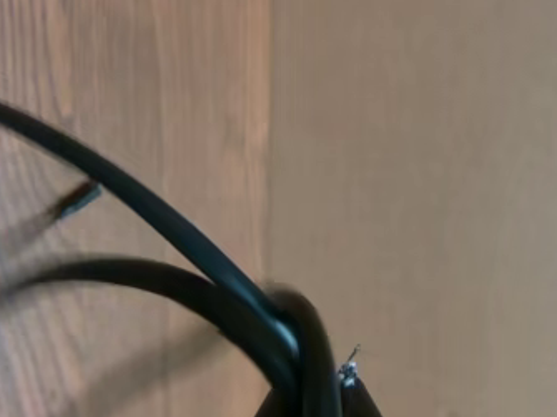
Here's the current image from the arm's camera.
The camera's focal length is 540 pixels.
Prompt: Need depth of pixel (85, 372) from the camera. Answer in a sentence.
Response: From where the picture was taken, pixel (85, 372) is about 17.2 inches away.

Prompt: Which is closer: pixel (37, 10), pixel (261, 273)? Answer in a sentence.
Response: Checking pixel (37, 10) against pixel (261, 273), the one with less depth is pixel (37, 10).

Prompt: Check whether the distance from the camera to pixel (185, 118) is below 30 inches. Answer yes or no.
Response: yes

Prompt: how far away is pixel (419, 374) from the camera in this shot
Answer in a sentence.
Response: The camera is separated from pixel (419, 374) by 22.2 inches.

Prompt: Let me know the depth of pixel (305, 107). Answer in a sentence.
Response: Measured from the camera, pixel (305, 107) is 23.1 inches away.

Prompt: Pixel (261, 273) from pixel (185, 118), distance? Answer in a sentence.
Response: Taking depth into account, pixel (261, 273) and pixel (185, 118) are 8.7 inches apart.

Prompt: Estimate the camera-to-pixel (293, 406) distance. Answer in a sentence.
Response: Pixel (293, 406) lies at roughly 3.1 inches from the camera.

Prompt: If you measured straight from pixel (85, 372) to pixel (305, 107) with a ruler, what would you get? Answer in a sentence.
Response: A straight line from pixel (85, 372) to pixel (305, 107) would be 13.2 inches long.

